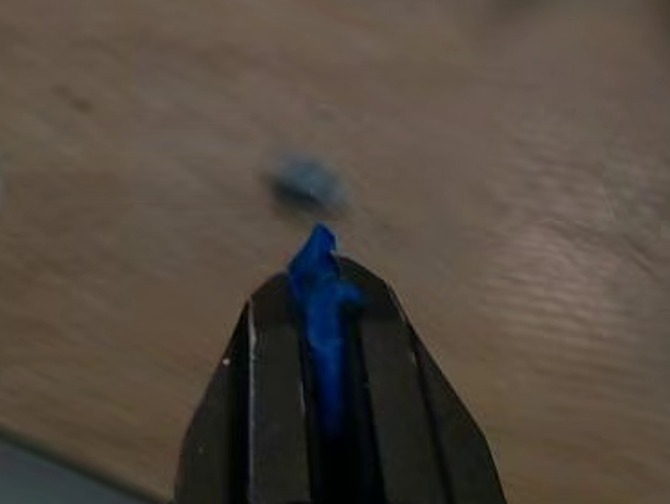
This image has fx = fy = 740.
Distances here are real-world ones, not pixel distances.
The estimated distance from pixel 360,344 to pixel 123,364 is 16 cm.
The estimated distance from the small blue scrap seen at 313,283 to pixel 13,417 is 16 cm.
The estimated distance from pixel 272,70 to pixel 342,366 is 26 cm.
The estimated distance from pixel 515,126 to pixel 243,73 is 12 cm.
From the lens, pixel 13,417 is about 22 cm away.
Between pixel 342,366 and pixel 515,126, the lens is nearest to pixel 342,366.
